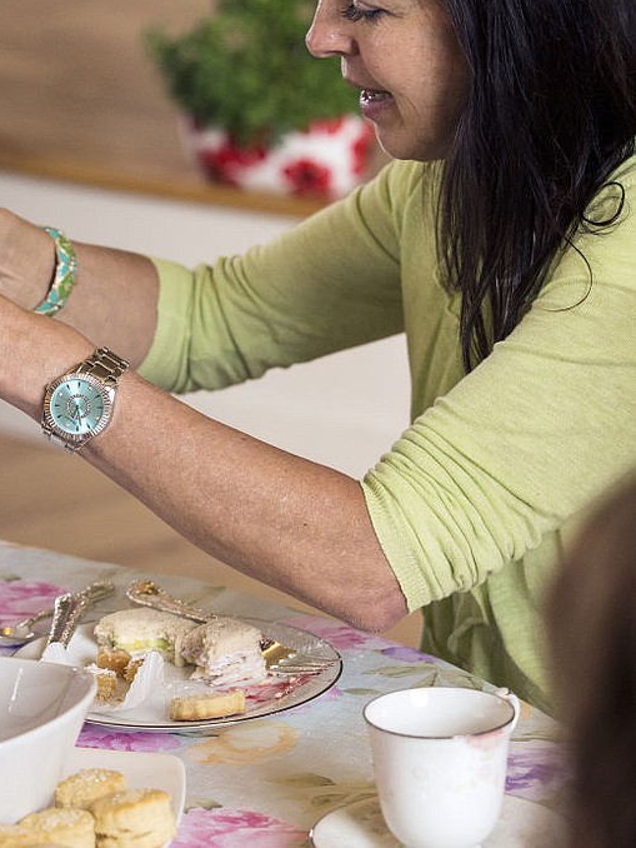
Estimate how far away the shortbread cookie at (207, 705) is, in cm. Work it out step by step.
Endpoints: (167, 709), (246, 703)
True span ≈ 4.0 cm
Span in pixels = sqrt((246 - 167)^2 + (709 - 703)^2) = 79 px
Focal length ≈ 3580 px
Distance from the camera = focal length * true span / span in pixels = 3580 * 4.0 / 79 = 181.3 cm
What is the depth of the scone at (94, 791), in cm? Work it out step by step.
Endpoints: (52, 806), (120, 773)
True span ≈ 3.5 cm
Span in pixels = sqrt((120 - 52)^2 + (806 - 773)^2) = 76 px
Distance from the camera = focal length * true span / span in pixels = 3580 * 3.5 / 76 = 164.9 cm
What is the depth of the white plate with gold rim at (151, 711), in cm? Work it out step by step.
Endpoints: (17, 656), (341, 658)
True span ≈ 16.8 cm
Span in pixels = sqrt((341 - 17)^2 + (658 - 656)^2) = 324 px
Distance from the camera = focal length * true span / span in pixels = 3580 * 16.8 / 324 = 185.6 cm
